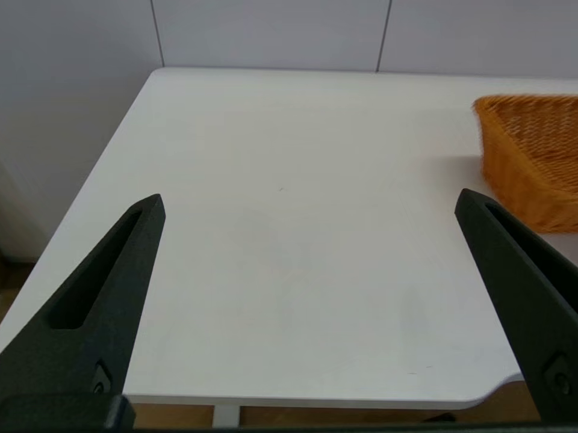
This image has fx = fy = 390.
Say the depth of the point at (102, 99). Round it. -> Depth: 72cm.
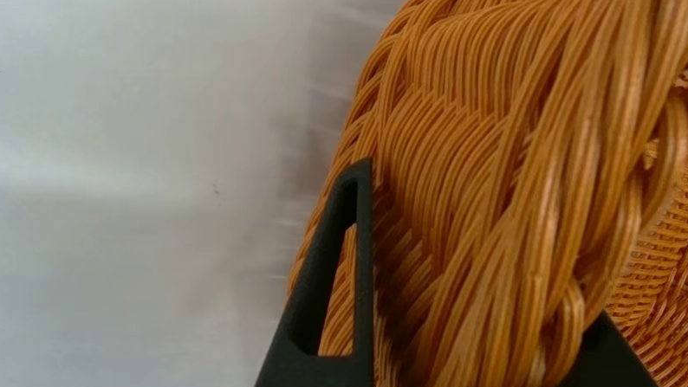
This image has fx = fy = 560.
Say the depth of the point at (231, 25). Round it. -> Depth: 14cm.
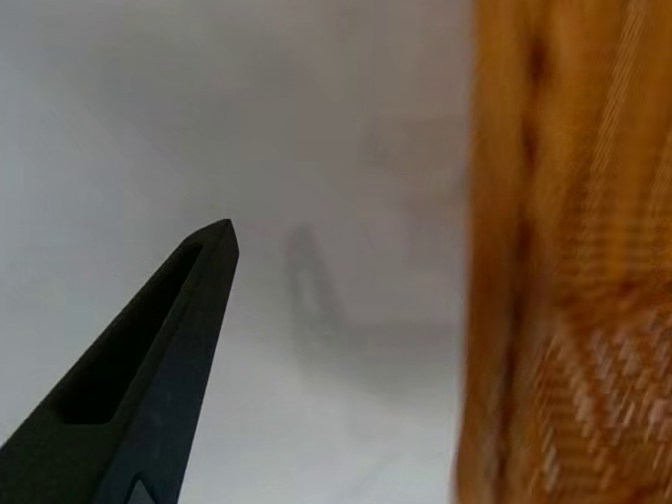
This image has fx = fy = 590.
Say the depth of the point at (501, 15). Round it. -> Depth: 15cm.
